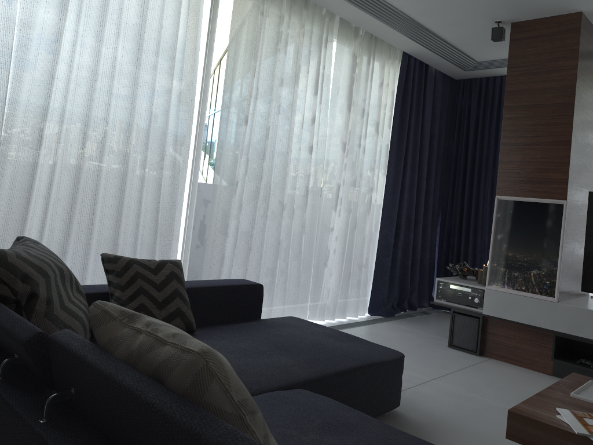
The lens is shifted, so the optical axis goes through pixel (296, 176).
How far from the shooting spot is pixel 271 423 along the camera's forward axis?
1542 mm

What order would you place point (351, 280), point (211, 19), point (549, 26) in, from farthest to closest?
point (351, 280) → point (549, 26) → point (211, 19)

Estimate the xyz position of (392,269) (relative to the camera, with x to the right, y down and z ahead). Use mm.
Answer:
(960, 918, 5092)

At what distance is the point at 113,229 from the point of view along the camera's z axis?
2961 millimetres

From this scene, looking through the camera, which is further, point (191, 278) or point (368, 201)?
point (368, 201)

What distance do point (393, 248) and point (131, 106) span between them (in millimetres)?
3077

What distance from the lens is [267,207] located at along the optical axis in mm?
3786

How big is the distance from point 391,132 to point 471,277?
151 cm

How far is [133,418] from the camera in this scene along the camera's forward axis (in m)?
0.98

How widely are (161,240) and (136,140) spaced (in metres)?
0.65

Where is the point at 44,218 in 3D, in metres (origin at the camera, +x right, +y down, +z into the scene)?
(-1.32, 0.22, 2.69)

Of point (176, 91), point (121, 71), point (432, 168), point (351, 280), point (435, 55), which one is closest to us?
point (121, 71)

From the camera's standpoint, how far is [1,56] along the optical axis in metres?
2.52

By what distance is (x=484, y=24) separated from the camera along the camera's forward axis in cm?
406

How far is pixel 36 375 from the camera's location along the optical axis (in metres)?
1.33

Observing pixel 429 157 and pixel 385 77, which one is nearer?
pixel 385 77

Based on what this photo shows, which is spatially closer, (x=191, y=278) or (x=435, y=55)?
(x=191, y=278)

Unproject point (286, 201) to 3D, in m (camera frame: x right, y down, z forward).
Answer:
(-0.08, 0.20, 3.99)

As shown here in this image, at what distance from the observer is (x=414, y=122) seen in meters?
5.22

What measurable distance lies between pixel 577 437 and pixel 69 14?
2.98 m

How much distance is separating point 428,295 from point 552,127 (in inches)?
97.4

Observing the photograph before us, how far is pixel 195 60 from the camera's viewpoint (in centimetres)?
333

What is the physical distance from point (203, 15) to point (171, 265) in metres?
1.84
